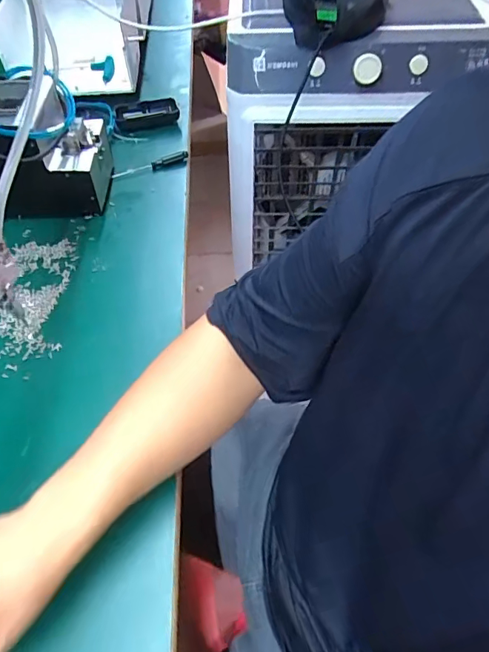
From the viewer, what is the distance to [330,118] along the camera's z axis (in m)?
0.705

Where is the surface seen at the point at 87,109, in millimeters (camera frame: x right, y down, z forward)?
(-282, -389, 806)

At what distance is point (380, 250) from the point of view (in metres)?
0.290

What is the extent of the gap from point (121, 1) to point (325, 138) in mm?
458

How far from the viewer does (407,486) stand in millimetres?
296

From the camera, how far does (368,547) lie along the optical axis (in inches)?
13.68

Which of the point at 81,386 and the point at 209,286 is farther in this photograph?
the point at 209,286

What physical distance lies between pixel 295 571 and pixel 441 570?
6.98 inches

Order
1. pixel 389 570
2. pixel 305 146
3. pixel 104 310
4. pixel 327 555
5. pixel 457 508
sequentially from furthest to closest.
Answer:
pixel 305 146 > pixel 104 310 > pixel 327 555 > pixel 389 570 > pixel 457 508

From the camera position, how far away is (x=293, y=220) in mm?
929

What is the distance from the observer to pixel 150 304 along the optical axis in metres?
0.616

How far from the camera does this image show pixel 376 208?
0.957 ft

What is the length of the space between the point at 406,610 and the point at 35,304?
1.594 feet

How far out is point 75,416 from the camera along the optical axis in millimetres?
540

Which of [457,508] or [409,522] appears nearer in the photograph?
[457,508]

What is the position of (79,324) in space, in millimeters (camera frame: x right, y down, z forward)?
(-205, -2, 570)

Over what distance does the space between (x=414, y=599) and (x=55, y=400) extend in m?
0.399

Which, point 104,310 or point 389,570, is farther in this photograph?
point 104,310

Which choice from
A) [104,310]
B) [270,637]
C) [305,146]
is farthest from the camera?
[305,146]

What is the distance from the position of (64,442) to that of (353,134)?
61.7cm

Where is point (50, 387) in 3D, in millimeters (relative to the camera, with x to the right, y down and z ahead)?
(-220, 69, 525)

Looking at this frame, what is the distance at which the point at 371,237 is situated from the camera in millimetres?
296

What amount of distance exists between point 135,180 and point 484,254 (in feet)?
1.928
